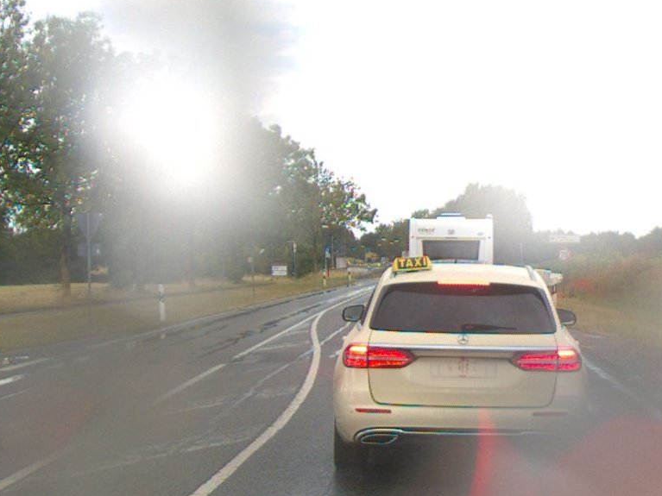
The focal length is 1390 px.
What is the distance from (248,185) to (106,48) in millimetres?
16376

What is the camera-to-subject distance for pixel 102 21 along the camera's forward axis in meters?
65.0

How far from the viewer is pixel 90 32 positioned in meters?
54.2

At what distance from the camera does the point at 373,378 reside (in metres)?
9.28

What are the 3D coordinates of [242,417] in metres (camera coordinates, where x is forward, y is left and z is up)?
(13.60, 0.85, -1.57)

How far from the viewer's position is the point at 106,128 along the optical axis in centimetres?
6307

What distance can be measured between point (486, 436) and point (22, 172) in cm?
4639

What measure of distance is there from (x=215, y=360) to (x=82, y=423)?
8.16 metres

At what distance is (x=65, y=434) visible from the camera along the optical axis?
12.7m

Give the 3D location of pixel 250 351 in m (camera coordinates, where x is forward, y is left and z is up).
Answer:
(23.84, 1.35, -1.68)

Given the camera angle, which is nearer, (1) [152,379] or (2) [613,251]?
(1) [152,379]

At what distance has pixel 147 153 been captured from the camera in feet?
216

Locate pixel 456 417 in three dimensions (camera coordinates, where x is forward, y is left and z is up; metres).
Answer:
(9.10, -0.82, -1.06)

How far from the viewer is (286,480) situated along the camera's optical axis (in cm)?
957

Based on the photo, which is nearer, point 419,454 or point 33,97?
point 419,454

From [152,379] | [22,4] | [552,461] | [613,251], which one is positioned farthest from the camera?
[613,251]

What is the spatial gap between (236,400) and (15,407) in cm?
250

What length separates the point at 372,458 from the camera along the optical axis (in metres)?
9.13

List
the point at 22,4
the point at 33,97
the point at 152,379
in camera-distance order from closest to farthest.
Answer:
the point at 152,379
the point at 22,4
the point at 33,97

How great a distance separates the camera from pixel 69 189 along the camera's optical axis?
212 ft

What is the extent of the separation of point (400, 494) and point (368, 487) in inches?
9.0

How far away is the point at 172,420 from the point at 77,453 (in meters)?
1.97

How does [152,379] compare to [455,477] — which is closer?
[455,477]
